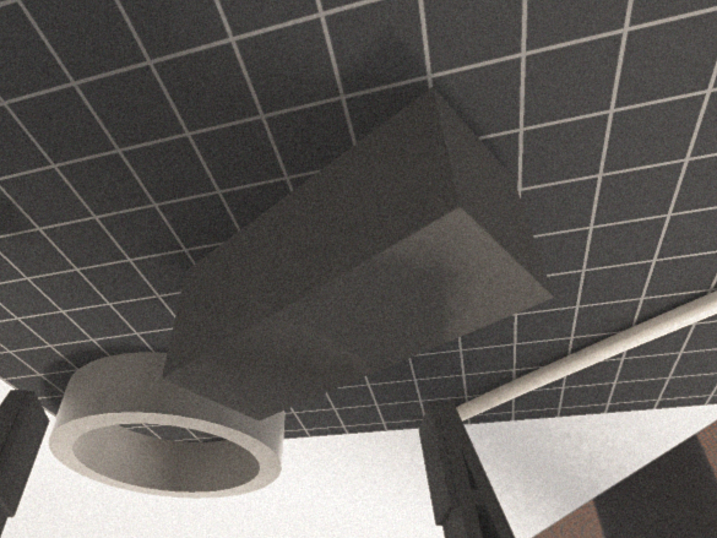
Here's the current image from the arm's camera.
please estimate depth for the block at (359, 269)
Approximately 0.102 metres.
Please identify which of the point at (511, 126) and the point at (530, 501) is nearest the camera.
The point at (511, 126).
Find the distance between the point at (227, 363) and the camera.
Approximately 0.128 metres.
the depth at the point at (136, 41)?
Approximately 0.102 metres.
